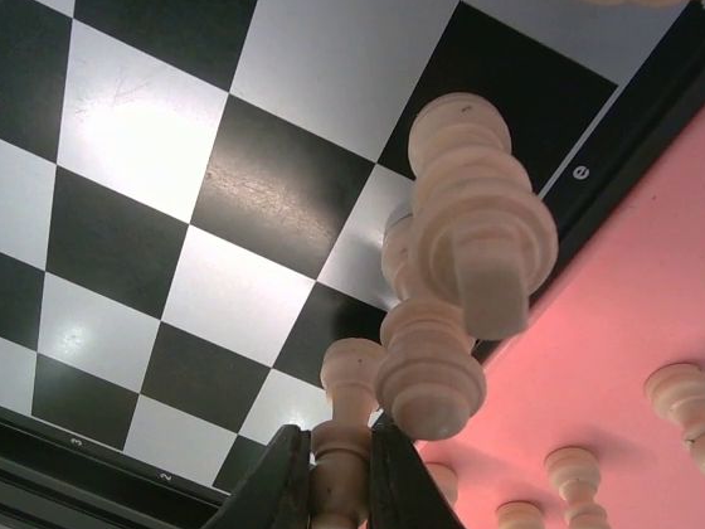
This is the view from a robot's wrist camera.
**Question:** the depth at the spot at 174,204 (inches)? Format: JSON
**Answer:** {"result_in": 4.3}

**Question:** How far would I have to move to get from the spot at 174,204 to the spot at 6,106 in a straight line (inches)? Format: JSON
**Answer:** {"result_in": 1.6}

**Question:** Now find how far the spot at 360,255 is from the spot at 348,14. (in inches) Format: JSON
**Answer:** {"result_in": 1.9}

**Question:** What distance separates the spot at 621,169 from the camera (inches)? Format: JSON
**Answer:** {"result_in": 3.7}

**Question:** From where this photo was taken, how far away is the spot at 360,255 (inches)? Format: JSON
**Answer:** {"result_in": 4.3}

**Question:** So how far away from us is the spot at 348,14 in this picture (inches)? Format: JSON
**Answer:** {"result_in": 3.4}

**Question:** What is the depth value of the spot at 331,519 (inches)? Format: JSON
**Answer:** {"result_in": 3.3}

